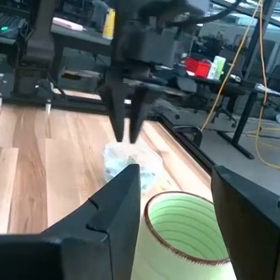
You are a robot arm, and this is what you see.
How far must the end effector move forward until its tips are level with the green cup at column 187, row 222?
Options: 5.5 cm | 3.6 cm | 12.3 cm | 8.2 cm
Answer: 12.3 cm
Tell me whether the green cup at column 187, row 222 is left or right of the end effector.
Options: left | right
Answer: right
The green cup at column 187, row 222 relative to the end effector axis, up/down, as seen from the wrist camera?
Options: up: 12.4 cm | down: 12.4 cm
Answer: down: 12.4 cm
